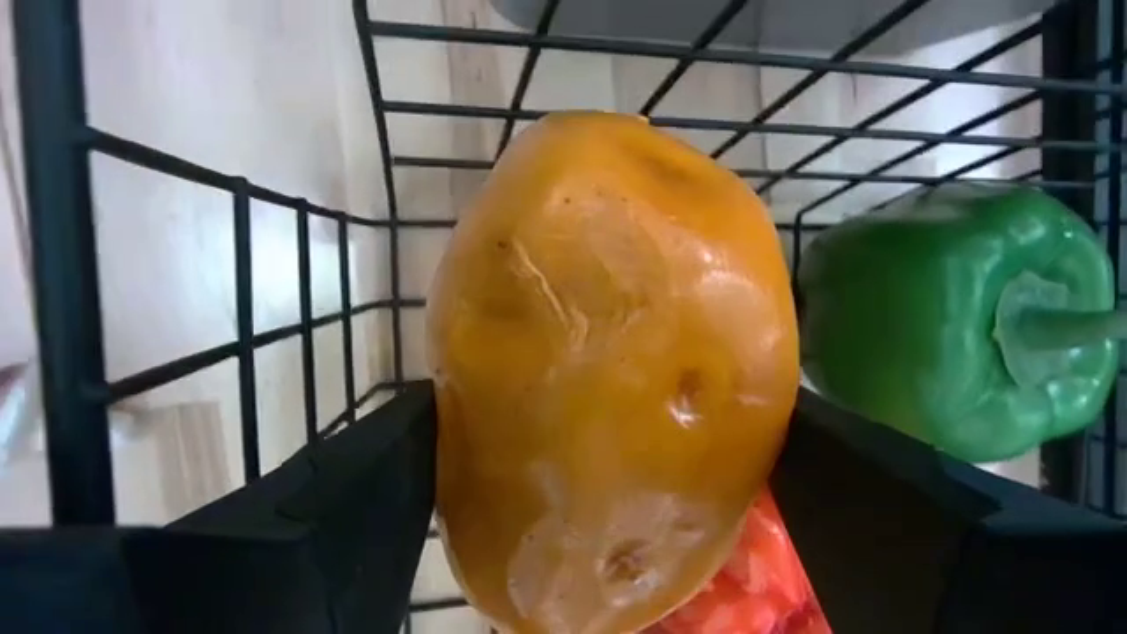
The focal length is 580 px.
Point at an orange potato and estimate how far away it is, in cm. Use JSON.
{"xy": [613, 370], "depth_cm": 7.9}
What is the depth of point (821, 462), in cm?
8.5
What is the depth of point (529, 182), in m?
0.080
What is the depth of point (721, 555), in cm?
9.3
